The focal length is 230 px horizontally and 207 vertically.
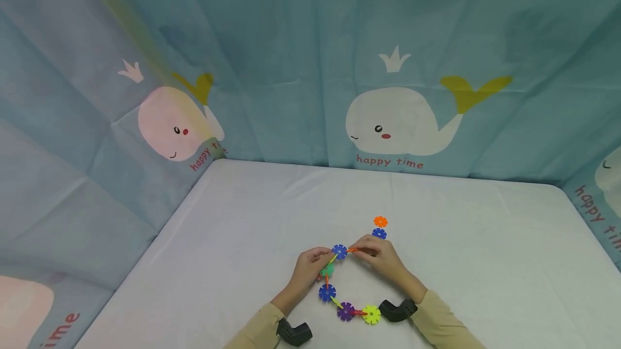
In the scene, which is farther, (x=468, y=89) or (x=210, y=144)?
(x=210, y=144)

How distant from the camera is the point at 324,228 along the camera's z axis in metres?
0.55

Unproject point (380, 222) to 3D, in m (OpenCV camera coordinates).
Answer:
(0.157, 0.131, 0.555)

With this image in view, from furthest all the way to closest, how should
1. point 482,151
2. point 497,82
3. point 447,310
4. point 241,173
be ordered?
point 241,173 → point 482,151 → point 497,82 → point 447,310

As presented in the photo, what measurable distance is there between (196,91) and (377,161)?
508 mm

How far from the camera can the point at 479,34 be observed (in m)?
0.37

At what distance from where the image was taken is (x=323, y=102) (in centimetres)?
52.4

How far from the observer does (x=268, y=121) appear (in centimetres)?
59.8

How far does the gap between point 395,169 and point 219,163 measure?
0.56m

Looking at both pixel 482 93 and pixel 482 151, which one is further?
pixel 482 151

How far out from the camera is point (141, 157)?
517mm

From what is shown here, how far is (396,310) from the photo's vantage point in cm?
39.7

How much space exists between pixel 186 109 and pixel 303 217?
0.47 m

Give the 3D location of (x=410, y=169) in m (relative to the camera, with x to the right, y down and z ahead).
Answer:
(0.270, -0.017, 0.649)

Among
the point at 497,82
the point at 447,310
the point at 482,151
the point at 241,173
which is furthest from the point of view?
the point at 241,173

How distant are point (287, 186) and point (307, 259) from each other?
0.27m

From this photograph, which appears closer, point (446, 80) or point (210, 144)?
point (446, 80)

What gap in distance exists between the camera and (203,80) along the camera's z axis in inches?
20.33

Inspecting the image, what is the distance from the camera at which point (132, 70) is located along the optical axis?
18.79 inches

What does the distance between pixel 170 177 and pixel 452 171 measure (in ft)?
2.54

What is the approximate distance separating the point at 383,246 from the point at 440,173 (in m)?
0.34

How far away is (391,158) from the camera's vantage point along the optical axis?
628 millimetres

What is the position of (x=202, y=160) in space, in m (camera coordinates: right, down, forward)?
(-0.359, -0.048, 0.712)
